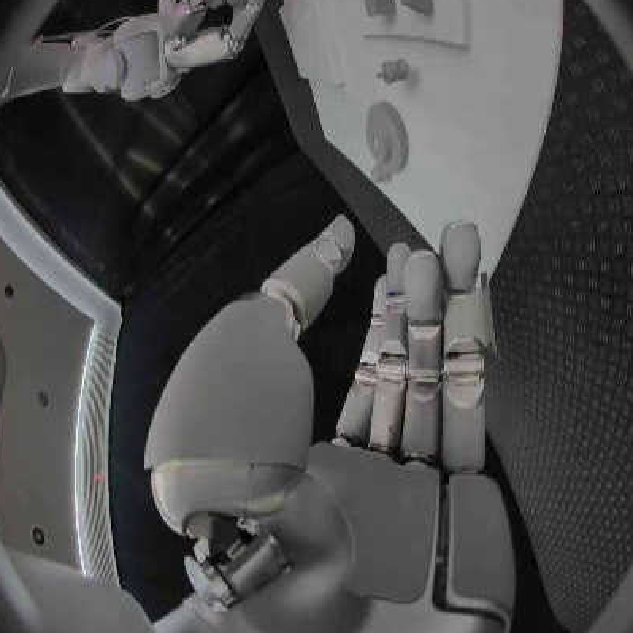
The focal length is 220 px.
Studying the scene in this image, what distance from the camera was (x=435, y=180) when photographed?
0.531 ft

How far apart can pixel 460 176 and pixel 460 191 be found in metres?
0.01

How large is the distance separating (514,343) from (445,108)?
0.16 meters

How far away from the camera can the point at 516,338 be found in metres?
0.13

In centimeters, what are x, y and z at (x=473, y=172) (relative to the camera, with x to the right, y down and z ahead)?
(10.8, -8.1, 11.4)

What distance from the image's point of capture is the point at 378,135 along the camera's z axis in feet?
0.60

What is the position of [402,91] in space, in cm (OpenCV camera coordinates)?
(7.0, -15.3, 13.7)

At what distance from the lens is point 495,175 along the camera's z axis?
0.10 metres

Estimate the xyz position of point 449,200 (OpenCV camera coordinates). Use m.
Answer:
(0.114, -0.081, 0.157)

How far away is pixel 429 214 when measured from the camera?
0.663 feet

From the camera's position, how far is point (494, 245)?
0.12 m

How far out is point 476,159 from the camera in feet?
0.35

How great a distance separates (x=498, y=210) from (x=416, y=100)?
0.308 feet

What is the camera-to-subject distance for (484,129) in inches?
3.43

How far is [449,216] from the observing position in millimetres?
167
